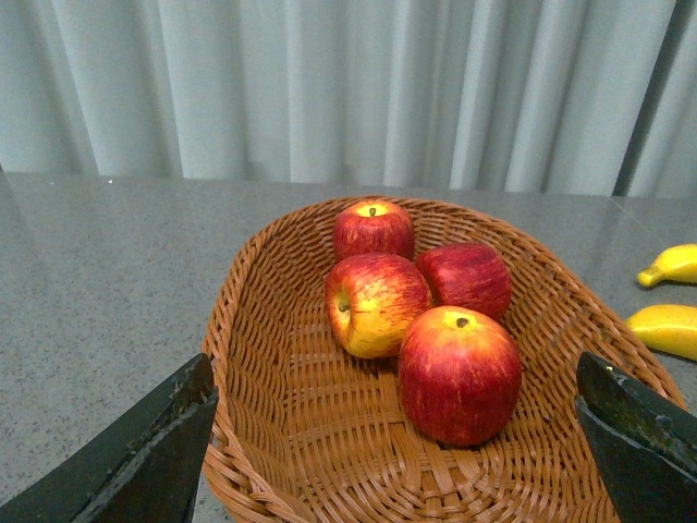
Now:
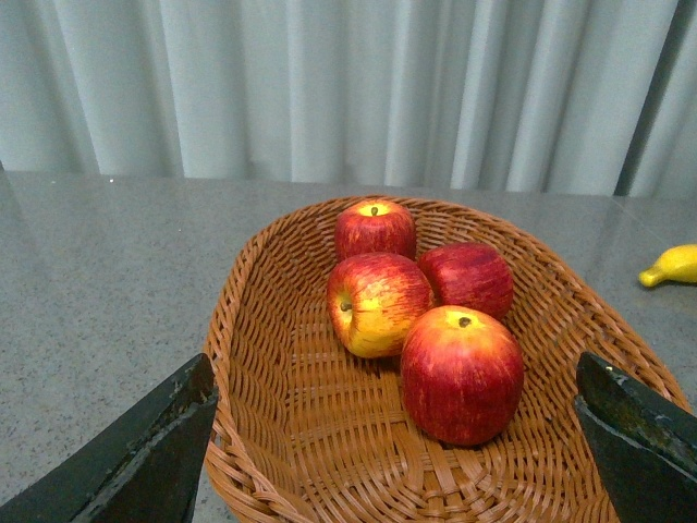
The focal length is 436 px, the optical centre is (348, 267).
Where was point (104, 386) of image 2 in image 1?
[102, 387]
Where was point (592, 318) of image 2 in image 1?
[590, 318]
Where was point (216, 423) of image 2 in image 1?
[214, 424]
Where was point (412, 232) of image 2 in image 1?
[410, 233]
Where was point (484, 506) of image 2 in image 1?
[481, 506]
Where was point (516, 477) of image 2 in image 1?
[514, 477]
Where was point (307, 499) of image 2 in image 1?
[305, 500]
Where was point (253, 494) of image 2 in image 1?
[250, 494]
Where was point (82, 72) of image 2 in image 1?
[81, 73]
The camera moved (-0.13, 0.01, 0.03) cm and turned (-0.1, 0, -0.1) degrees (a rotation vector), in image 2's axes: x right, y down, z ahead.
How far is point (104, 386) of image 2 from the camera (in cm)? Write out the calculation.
Match in image 1: (102, 387)
Lens distortion: small
Corrected for the turn = (102, 387) rotated by (0.1, 0, 0.1) degrees = (102, 386)
Shift in x = 102 − 104 = -2 px, too small to triangulate
Depth by eye ≈ 29.2 cm
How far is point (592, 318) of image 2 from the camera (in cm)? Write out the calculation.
Match in image 1: (590, 318)
Lens distortion: small
Corrected for the turn = (590, 318) rotated by (0.1, 0, 0.1) degrees = (590, 318)
Shift in x = 590 − 592 = -2 px, too small to triangulate
Depth by eye ≈ 27.1 cm
